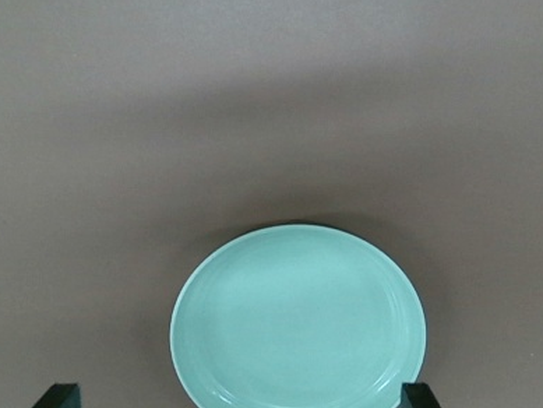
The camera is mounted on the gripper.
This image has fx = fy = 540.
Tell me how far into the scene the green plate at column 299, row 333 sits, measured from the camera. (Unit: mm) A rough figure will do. ~440mm.
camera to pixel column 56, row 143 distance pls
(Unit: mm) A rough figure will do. ~399mm.
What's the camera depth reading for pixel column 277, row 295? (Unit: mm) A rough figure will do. ~430mm.
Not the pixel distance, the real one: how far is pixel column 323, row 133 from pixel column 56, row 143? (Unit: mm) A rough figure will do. ~197mm.
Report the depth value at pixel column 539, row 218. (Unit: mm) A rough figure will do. ~412mm.
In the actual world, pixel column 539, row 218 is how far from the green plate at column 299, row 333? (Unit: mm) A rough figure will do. ~207mm.
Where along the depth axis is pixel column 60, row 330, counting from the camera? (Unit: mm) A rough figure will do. ~447mm.
